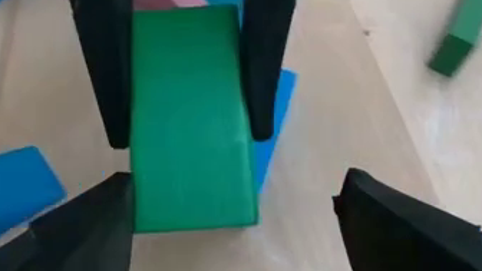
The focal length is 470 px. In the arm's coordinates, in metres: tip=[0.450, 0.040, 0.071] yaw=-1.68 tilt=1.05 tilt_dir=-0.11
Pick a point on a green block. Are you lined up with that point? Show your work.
Green block: pixel (191, 162)
Spot straight below the gripper: (239, 189)
Gap right in the picture: about -0.011 m
Gap up in the picture: about 0.005 m
Picture right, in the arm's axes = (cos(yaw), sin(yaw)) = (cos(-1.68), sin(-1.68)) = (-0.109, -0.994)
Picture up, in the arm's axes = (-sin(yaw), cos(yaw)) = (0.994, -0.109)
Move = gap right * picture right + gap up * picture up = -0.011 * (-0.109, -0.994) + 0.005 * (0.994, -0.109) = (0.006, 0.010) m
New position = tip + move = (0.450, 0.040) + (0.006, 0.010) = (0.456, 0.050) m
Length of the move = sqrt(0.006^2 + 0.010^2) = 0.012 m
Lined up (within 0.02 m)? 0.012 < 0.02, so yes
